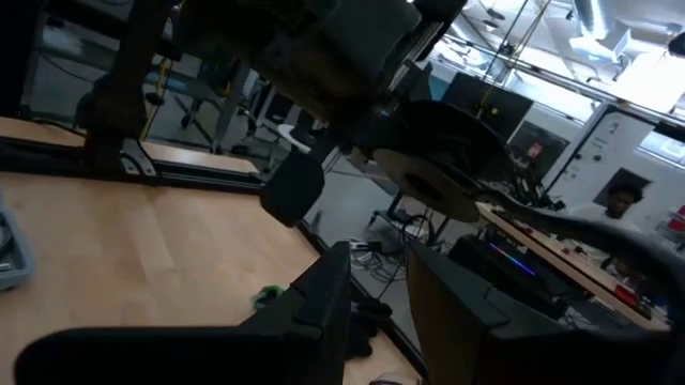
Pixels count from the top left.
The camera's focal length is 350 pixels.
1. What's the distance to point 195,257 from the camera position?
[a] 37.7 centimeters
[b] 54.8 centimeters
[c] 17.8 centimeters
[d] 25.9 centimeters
[b] 54.8 centimeters
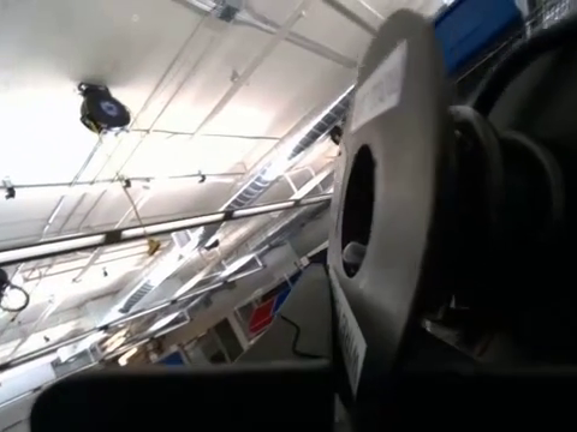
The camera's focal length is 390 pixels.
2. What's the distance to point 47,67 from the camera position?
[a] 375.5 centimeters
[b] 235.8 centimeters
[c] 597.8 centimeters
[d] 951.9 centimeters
[b] 235.8 centimeters
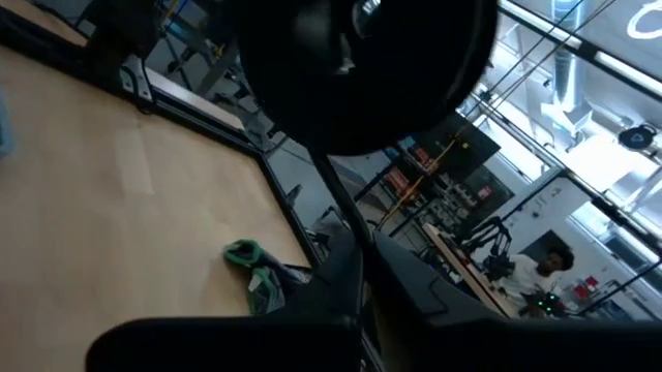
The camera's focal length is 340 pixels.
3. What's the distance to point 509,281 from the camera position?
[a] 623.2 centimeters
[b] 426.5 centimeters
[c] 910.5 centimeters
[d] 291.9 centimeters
[d] 291.9 centimeters
